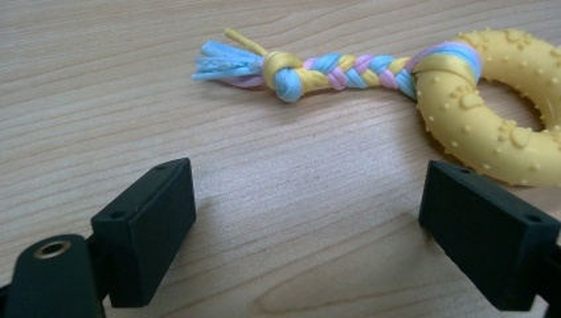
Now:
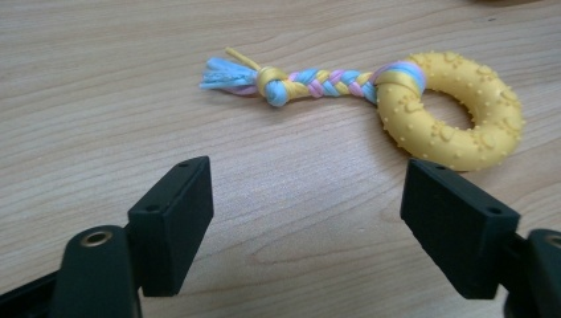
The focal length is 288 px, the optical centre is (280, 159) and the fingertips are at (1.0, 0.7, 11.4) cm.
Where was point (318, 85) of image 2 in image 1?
[340, 74]
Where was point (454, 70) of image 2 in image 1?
[519, 53]
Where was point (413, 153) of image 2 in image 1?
[467, 161]
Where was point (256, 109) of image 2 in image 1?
[262, 105]
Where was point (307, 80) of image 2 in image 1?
[327, 67]
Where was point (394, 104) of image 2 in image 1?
[444, 98]
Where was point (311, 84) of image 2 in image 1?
[332, 72]
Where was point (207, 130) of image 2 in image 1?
[201, 132]
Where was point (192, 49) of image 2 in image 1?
[186, 32]
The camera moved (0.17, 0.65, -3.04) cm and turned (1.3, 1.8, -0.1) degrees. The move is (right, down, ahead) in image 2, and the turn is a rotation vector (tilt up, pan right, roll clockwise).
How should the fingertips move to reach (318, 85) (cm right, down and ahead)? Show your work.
Match in image 1: (340, 74)
Lens distortion: small, but the shift is too small to rely on once the turn is undone
Depth ≈ 15.1 cm
Right of the camera = (x − centre x) × depth ÷ focal length = (318 − 280) × 15.1 ÷ 288 = 2.0 cm
Down from the camera = (y − centre y) × depth ÷ focal length = (85 − 159) × 15.1 ÷ 288 = -3.9 cm
Offset = (right, down, depth) − fingertips = (2.0, -3.9, 15.1) − (1.0, 0.7, 11.4) = (1.0, -4.6, 3.7) cm
Between the fingers? no
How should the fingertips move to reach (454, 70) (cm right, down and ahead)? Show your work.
Match in image 1: (519, 53)
Lens distortion: small
Without the rotation = (519, 53) rotated by (-1.3, -1.8, 0.1) degrees = (502, 63)
Parallax in x = 502 − 454 = 48 px
Pixels from centre = 502 − 280 = 222 px
Depth = (focal length × move right − pixels from centre × move ahead) ÷ parallax = (288 × 0.17 − 222 × (-3.04)) ÷ 48 = (48.96 − (-674.88)) ÷ 48 = 723.84 ÷ 48 = 15.1 cm
Right of the camera = (x − centre x) × depth ÷ focal length = (454 − 280) × 15.1 ÷ 288 = 9.1 cm
Down from the camera = (y − centre y) × depth ÷ focal length = (70 − 159) × 15.1 ÷ 288 = -4.7 cm
Offset = (right, down, depth) − fingertips = (9.1, -4.7, 15.1) − (1.0, 0.7, 11.4) = (8.1, -5.4, 3.7) cm
Between the fingers? no
